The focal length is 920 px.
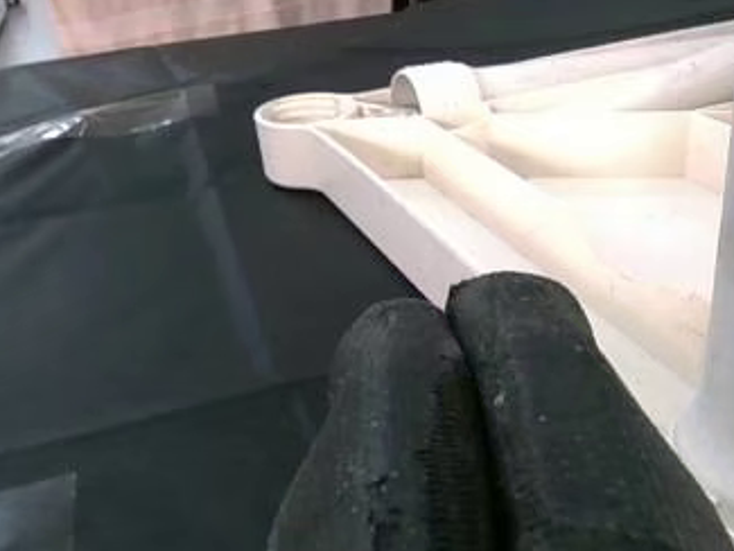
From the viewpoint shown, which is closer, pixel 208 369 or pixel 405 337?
pixel 405 337

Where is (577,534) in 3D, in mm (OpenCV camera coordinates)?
(14, 17, 61)

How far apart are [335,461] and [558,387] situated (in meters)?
0.018

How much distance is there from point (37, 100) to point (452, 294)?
61.7 centimetres

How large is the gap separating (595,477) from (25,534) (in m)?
0.243

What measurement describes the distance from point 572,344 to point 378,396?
0.058 ft

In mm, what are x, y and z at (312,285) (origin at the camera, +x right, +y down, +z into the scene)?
(-22, 4, 383)

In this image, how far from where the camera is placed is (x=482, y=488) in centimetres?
6.7

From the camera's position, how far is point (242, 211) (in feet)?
1.493

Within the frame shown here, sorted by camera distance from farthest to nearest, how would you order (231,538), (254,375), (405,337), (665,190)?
1. (665,190)
2. (254,375)
3. (231,538)
4. (405,337)

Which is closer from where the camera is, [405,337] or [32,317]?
[405,337]

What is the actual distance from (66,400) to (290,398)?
80 millimetres

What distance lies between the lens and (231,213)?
1.489 feet

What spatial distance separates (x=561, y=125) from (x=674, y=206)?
0.225 ft

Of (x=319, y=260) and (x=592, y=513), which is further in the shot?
(x=319, y=260)

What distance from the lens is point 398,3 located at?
3.972ft

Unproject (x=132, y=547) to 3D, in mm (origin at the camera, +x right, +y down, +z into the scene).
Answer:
(-65, 75, 262)

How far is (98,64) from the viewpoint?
72.4 cm

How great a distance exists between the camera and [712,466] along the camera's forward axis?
7.19 inches

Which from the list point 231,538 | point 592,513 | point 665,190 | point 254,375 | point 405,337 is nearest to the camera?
point 592,513

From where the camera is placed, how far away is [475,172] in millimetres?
380

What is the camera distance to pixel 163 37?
1287 mm

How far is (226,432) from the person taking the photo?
304 millimetres
